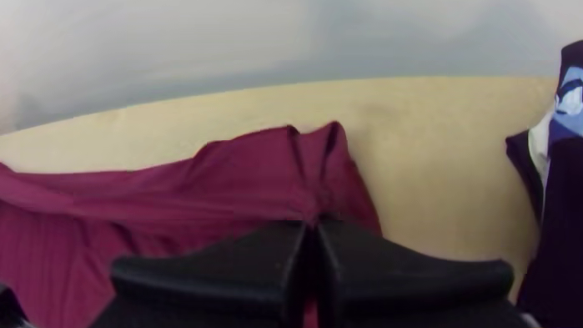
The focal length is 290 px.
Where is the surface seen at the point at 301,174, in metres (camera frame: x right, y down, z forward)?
(0.007, 0.007, 0.194)

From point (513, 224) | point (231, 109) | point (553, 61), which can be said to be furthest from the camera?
point (553, 61)

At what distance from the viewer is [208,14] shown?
0.325 m

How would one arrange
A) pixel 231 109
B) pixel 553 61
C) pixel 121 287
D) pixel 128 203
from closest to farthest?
1. pixel 121 287
2. pixel 128 203
3. pixel 231 109
4. pixel 553 61

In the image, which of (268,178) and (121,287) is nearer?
(121,287)

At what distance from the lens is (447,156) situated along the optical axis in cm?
19.9

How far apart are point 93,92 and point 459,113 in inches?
22.99

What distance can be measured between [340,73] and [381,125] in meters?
0.196

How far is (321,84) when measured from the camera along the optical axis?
261mm

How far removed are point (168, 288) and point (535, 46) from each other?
0.512 metres

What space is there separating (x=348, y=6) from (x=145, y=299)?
1.160 ft

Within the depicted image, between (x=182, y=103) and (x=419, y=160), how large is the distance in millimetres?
234

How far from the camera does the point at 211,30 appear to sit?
1.132ft

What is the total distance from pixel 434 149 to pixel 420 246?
80 mm

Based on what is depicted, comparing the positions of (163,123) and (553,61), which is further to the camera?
(553,61)

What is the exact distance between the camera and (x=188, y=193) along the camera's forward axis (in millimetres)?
205

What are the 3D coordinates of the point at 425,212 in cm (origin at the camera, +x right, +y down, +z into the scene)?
(9.2, 3.5, 18.1)

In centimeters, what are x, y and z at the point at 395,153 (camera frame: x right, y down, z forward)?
(7.9, -0.8, 20.9)

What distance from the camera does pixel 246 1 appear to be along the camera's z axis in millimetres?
309

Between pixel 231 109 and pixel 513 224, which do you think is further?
pixel 231 109

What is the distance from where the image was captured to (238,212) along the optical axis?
0.193 m

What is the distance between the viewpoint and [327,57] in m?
0.373

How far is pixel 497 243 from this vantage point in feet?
0.513
